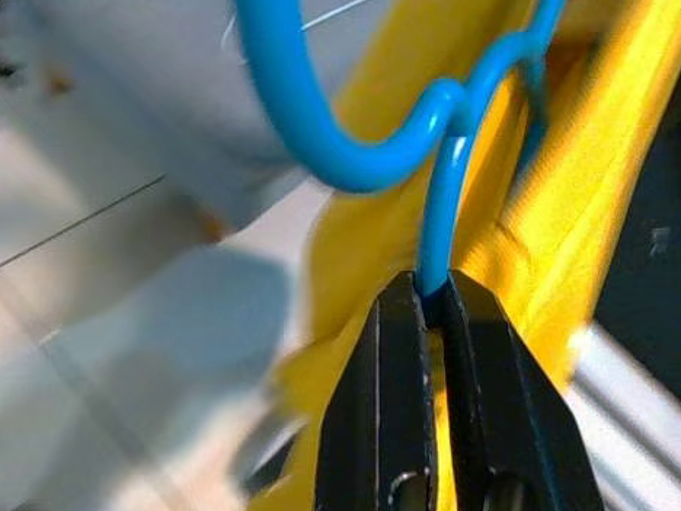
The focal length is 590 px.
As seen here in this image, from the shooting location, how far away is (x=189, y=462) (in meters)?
0.77

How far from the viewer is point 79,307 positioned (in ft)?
2.72

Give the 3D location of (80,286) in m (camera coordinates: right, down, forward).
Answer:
(-0.361, 0.041, 0.842)

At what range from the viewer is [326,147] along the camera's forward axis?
2.64 inches

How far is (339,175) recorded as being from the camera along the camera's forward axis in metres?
0.07

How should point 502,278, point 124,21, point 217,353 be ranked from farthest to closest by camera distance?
1. point 217,353
2. point 124,21
3. point 502,278

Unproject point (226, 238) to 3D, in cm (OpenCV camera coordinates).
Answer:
(-17.7, -2.8, 92.2)

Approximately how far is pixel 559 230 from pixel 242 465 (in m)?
0.75

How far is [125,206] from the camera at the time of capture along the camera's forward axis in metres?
0.90

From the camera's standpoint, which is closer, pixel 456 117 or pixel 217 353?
pixel 456 117

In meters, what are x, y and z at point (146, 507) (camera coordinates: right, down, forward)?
(-0.232, 0.301, 0.738)

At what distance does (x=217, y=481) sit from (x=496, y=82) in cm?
76.7

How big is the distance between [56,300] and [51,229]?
0.11 meters

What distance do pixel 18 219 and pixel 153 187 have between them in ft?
0.62

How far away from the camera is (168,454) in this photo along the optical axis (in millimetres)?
772

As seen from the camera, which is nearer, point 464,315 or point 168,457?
point 464,315

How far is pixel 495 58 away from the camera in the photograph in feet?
0.32

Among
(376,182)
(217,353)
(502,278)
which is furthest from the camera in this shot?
(217,353)

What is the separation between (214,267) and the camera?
898mm

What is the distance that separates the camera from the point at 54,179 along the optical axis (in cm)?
89.0

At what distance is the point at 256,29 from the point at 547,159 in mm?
75

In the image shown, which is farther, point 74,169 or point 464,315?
point 74,169

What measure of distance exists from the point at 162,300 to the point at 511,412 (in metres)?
0.83
